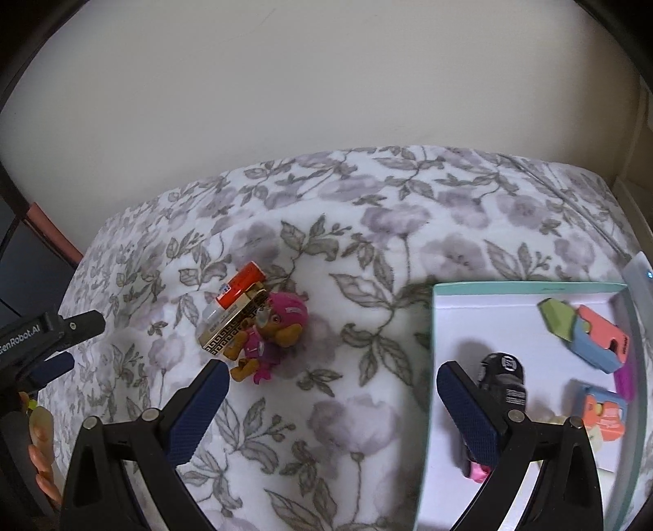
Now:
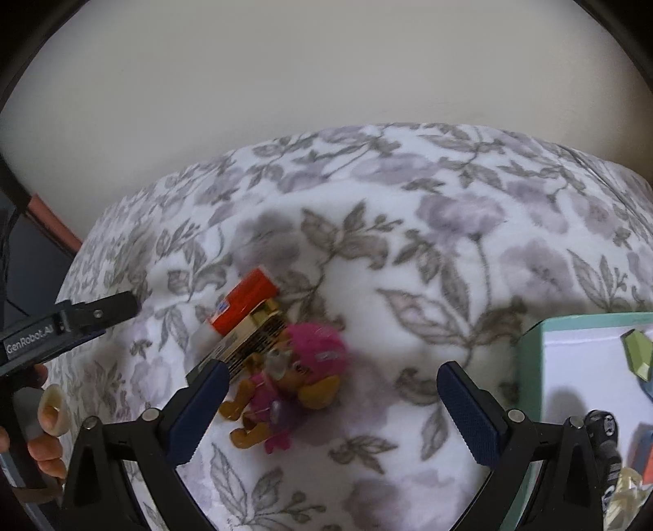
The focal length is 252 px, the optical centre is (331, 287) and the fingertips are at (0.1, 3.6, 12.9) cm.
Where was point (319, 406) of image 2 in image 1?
[288, 344]
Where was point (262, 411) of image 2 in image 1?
[252, 350]
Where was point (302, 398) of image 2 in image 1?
[277, 338]
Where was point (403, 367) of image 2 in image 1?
[345, 323]
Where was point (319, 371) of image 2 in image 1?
[288, 319]
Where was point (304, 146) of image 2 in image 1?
[285, 170]
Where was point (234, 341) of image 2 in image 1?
[234, 310]
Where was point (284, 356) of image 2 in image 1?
[266, 311]
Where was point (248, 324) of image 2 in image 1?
[244, 298]
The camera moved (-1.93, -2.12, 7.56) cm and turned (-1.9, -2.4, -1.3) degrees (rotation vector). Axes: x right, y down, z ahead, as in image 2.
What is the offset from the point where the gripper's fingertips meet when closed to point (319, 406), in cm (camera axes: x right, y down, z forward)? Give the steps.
In image 1: (288, 344)
Lens distortion: too large to triangulate
Depth ≈ 11.2 cm
Right of the camera ≈ -0.6 cm
Down from the camera ≈ 5.7 cm
Offset = (right, down, depth) − fingertips = (-0.6, 5.7, 11.2) − (0.1, 3.6, 12.9) = (-0.7, 2.1, -1.7) cm
Between the fingers? maybe
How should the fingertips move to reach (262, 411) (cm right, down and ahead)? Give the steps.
In image 1: (252, 350)
Lens distortion: too large to triangulate
Depth ≈ 11.3 cm
Right of the camera ≈ -3.5 cm
Down from the camera ≈ 6.2 cm
Offset = (right, down, depth) − fingertips = (-3.5, 6.2, 11.3) − (0.1, 3.6, 12.9) = (-3.6, 2.6, -1.6) cm
Between the fingers? no
